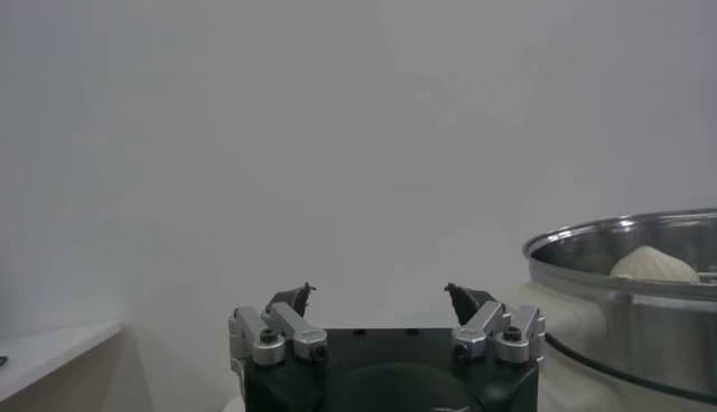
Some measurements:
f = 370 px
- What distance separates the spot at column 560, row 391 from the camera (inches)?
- 11.3 inches.
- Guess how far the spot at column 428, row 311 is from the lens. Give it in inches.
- 25.2 inches.
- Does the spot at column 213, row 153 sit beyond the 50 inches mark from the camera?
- No.
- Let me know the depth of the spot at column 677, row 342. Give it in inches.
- 9.0 inches.
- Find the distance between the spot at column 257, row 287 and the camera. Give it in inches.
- 24.7 inches.
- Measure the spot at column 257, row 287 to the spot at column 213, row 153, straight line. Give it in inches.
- 9.2 inches.
